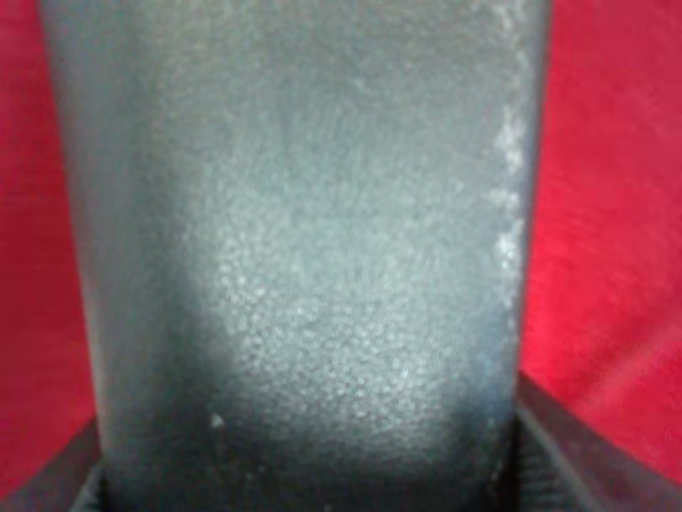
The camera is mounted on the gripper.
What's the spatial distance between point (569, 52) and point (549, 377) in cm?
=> approx. 12.3cm
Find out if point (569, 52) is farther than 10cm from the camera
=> yes
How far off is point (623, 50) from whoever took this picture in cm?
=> approx. 25.1cm
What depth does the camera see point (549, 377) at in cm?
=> approx. 24.3cm
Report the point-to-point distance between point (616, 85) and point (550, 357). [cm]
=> approx. 10.6cm
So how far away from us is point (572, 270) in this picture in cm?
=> approx. 24.6cm
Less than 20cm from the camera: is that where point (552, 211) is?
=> no
